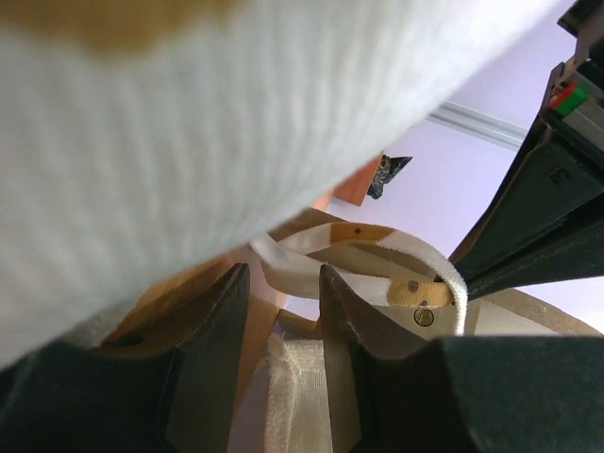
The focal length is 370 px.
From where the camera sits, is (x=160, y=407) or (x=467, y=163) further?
(x=467, y=163)

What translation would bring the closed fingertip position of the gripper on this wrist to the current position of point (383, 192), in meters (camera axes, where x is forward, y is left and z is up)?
(0.487, -0.152, 0.075)

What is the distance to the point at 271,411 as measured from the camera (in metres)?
0.154

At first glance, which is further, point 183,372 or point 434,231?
point 434,231

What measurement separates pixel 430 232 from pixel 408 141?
18.3 centimetres

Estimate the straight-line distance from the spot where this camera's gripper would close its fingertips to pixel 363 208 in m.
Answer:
0.488

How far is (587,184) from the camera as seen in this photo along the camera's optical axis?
108 mm

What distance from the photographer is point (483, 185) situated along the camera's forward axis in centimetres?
64.9

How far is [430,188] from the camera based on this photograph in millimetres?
643

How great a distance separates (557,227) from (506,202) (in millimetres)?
19

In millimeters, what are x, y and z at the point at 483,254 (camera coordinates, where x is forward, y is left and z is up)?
(140, -71, -12)

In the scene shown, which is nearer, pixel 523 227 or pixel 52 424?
pixel 52 424

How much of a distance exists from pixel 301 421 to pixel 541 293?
0.563 m

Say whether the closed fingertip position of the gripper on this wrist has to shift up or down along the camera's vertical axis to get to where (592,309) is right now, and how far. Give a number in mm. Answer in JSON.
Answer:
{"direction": "down", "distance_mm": 112}

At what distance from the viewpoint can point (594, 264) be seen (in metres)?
0.120

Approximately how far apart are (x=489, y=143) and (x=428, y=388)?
2.471 ft

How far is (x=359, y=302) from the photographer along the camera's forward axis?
0.101 metres

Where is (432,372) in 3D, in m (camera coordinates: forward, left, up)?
(0.036, -0.013, -0.015)

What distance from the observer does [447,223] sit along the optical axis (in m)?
0.617

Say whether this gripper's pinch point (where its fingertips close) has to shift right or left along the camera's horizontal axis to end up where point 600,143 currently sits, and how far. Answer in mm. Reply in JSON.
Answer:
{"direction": "right", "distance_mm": 91}

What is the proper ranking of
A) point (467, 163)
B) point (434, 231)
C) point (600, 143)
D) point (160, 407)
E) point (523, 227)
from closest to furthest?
1. point (160, 407)
2. point (600, 143)
3. point (523, 227)
4. point (434, 231)
5. point (467, 163)

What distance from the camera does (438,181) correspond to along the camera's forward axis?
0.648 meters

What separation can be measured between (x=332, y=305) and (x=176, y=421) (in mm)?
51

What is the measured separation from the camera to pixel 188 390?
0.223 ft

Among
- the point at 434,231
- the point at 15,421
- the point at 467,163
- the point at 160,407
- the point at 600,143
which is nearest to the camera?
the point at 15,421

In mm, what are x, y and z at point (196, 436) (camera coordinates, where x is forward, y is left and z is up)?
(76, 21, -44)

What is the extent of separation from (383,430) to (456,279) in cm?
10.6
